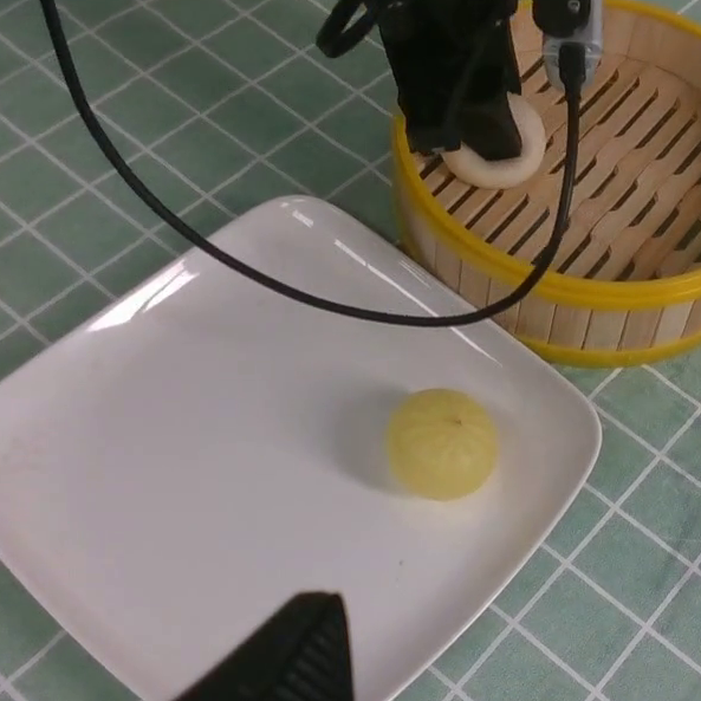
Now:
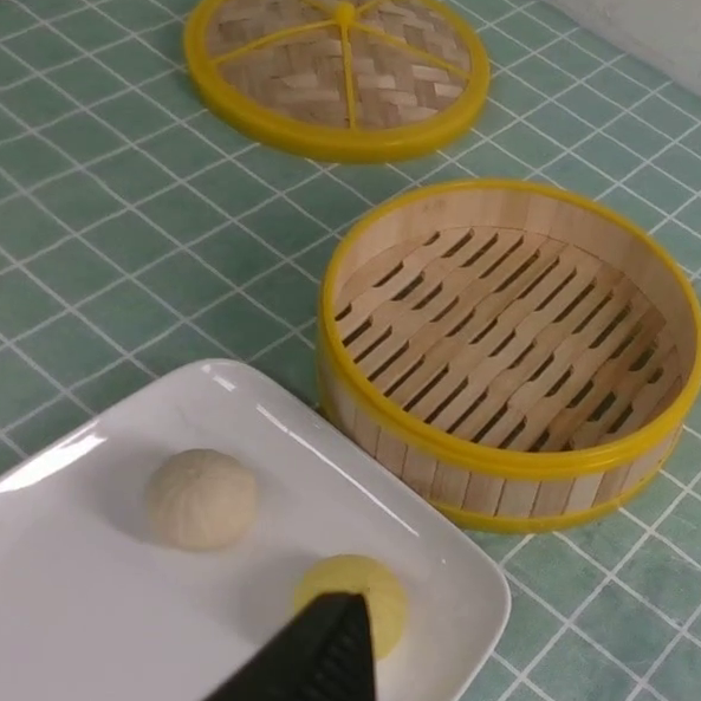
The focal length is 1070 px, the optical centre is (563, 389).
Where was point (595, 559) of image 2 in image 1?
[685, 392]
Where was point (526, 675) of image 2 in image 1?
[619, 506]
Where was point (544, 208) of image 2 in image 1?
[622, 25]
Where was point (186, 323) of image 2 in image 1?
[260, 161]
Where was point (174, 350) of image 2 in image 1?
[251, 188]
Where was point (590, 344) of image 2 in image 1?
[674, 170]
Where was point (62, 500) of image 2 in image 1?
[157, 337]
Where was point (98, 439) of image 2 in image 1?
[187, 276]
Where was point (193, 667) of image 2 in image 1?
[292, 500]
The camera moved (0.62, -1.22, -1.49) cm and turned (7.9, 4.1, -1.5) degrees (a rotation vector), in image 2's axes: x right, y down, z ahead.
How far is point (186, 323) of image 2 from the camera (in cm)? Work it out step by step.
Match in image 1: (260, 161)
Lens distortion: small
Corrected for the turn = (260, 161) rotated by (-7.9, -4.1, 1.5) degrees = (187, 300)
Disparity in y = 300 − 323 = -23 px
Pixels from centre = 300 − 389 = -89 px
Depth = (focal length × move down − pixels from centre × move ahead) / disparity = (1070 × (-1.22) − (-89) × (-1.49)) / (-23) = (-1305.4 − 132.61) / (-23) = -1438.01 / (-23) = 62.5 cm
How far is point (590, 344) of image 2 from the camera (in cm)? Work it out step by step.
Match in image 1: (674, 170)
Lens distortion: small
Corrected for the turn = (674, 170) rotated by (-7.9, -4.1, 1.5) degrees = (599, 323)
Disparity in y = 323 − 344 = -21 px
Pixels from centre = 323 − 389 = -66 px
Depth = (focal length × move down − pixels from centre × move ahead) / disparity = (1070 × (-1.22) − (-66) × (-1.49)) / (-21) = (-1305.4 − 98.34) / (-21) = -1403.74 / (-21) = 66.8 cm
